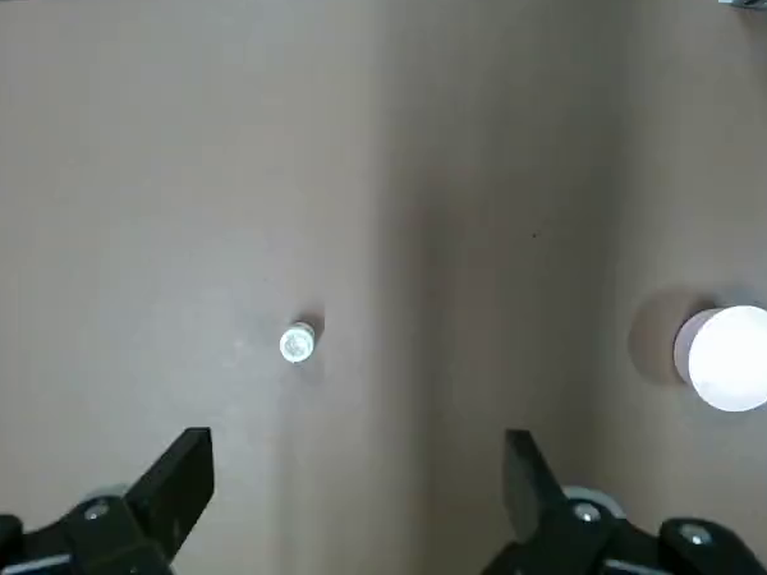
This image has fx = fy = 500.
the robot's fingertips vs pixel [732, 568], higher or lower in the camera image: higher
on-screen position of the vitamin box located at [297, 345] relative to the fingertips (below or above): above
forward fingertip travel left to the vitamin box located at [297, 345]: 335 millimetres
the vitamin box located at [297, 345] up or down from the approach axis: down
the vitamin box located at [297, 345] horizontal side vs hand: left
